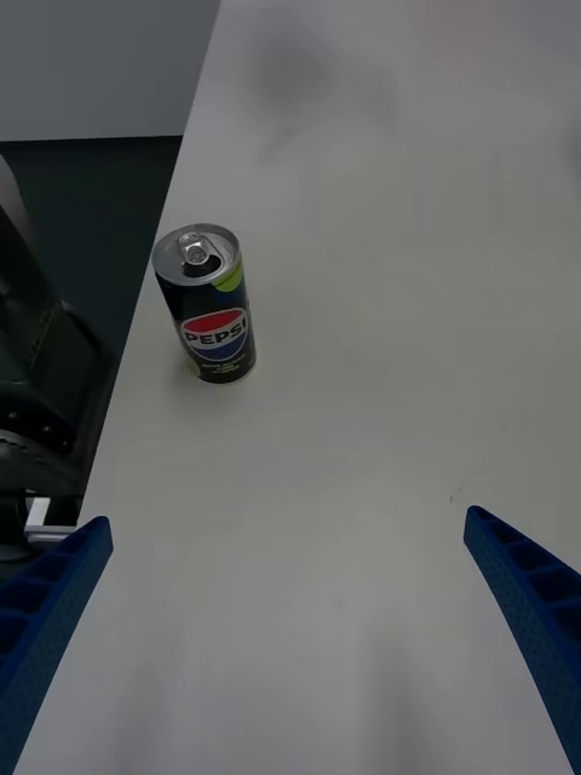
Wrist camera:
**Question:** For a 20 mm opening, is the can located at (x=202, y=279) narrow enough? (yes/no)
**Answer:** No

**Question:** From the image, estimate how long the can located at (x=202, y=279) really is. In mm, please. Answer in a sentence.
**Answer:** I'd put the can located at (x=202, y=279) at 108 mm.

